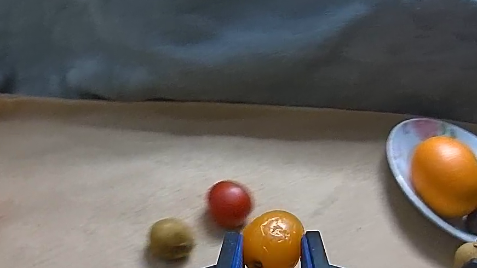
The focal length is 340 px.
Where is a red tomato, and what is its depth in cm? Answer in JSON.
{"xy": [229, 200], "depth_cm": 22.6}
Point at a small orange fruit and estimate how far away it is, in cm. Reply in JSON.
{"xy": [271, 237], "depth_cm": 11.8}
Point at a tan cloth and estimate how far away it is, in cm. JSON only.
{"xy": [58, 153], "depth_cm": 24.8}
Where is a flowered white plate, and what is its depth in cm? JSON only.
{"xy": [408, 133], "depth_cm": 33.4}
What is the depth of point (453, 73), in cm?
34.6
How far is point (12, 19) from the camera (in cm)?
22.9
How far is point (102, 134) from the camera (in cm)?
27.4
